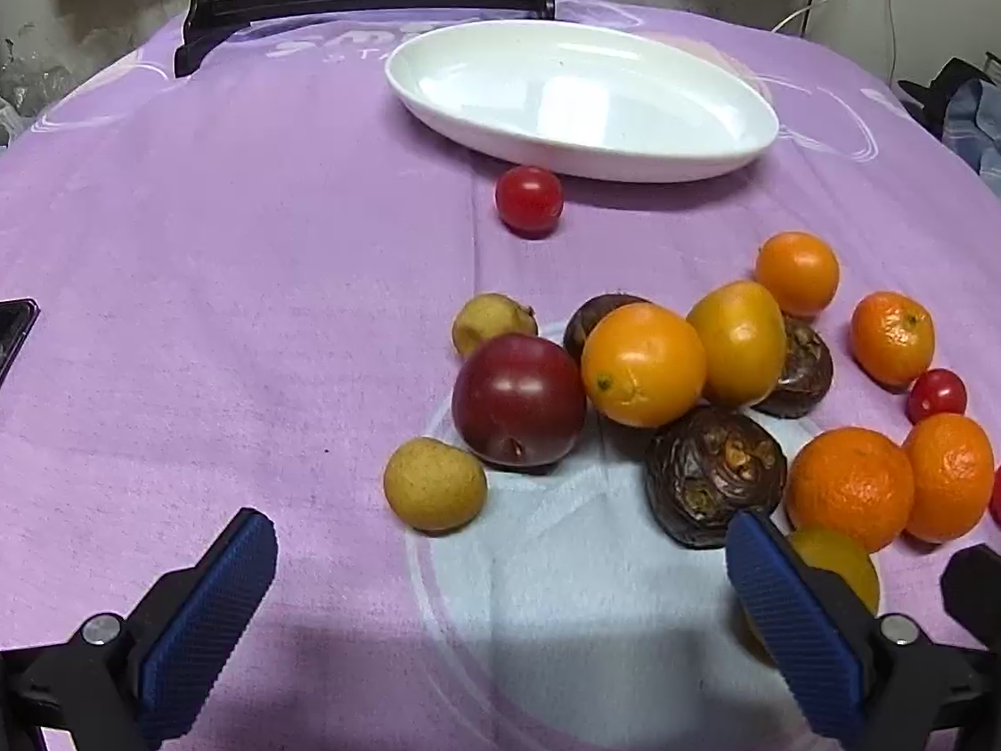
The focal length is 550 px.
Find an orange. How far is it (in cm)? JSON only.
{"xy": [643, 360], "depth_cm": 13.8}
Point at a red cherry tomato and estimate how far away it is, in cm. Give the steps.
Pixel: (530, 195)
Edge pixels: (495, 201), (563, 201)
Size in pixels = 563 − 495 = 68 px
Actual size ≈ 2.9 cm
Distance from the camera = focal length × actual size / size in pixels = 550 × 2.9 / 68 = 23.5 cm
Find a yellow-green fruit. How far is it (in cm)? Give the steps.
Pixel: (435, 485)
Edge pixels: (386, 468), (482, 506)
Size in pixels = √((482 − 386)² + (506 − 468)²) = 103 px
Actual size ≈ 2.8 cm
Distance from the camera = focal length × actual size / size in pixels = 550 × 2.8 / 103 = 15.0 cm
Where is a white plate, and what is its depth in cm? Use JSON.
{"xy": [559, 94], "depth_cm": 34.9}
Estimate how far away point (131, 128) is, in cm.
30.5
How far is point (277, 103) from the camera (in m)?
0.325
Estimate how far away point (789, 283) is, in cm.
20.6
